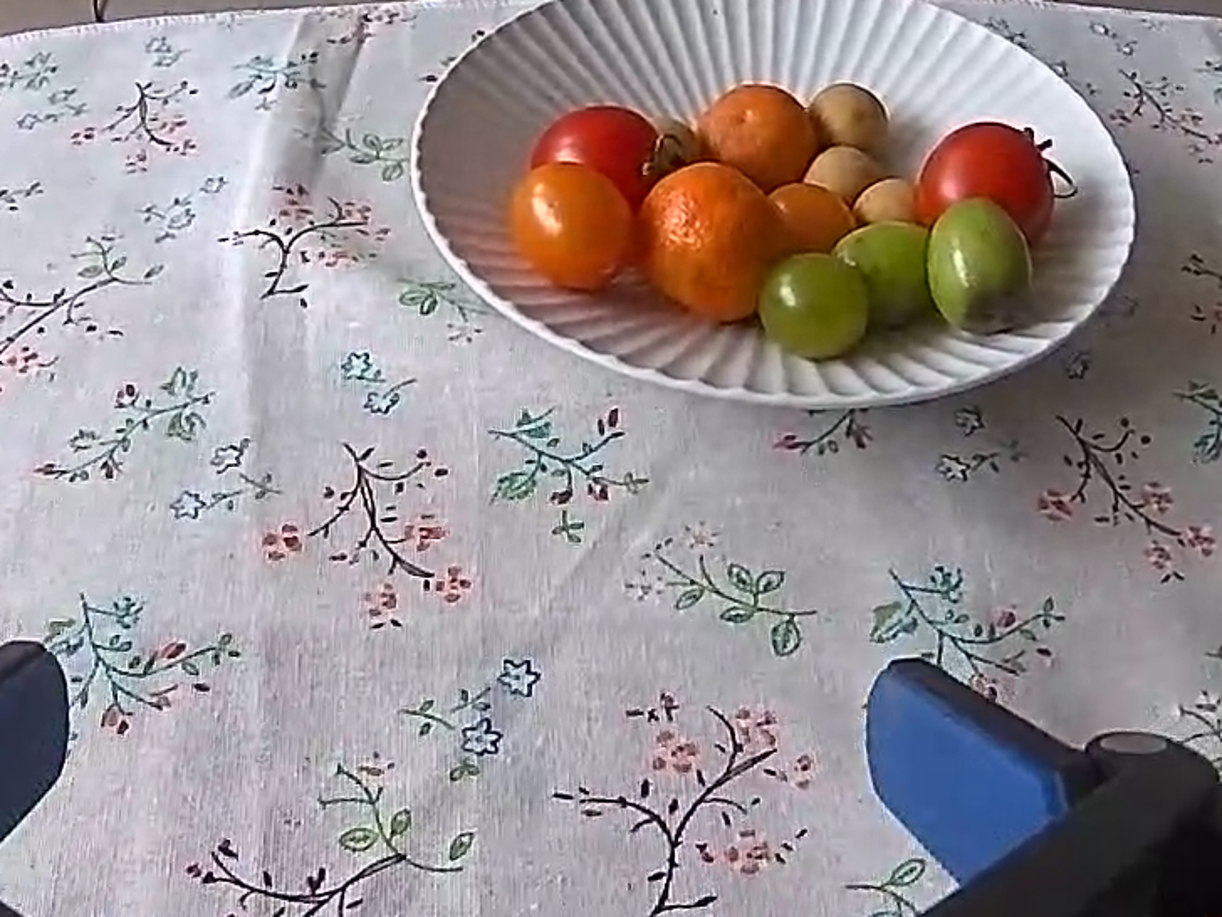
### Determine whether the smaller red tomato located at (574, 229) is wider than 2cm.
yes

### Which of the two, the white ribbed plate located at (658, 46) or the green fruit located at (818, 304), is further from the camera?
the white ribbed plate

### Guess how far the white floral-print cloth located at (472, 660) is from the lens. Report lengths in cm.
28.4cm

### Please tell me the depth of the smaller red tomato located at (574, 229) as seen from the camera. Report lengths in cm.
31.2cm

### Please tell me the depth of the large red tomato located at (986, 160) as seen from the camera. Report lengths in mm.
308mm

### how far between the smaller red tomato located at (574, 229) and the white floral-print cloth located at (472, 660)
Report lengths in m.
0.109m

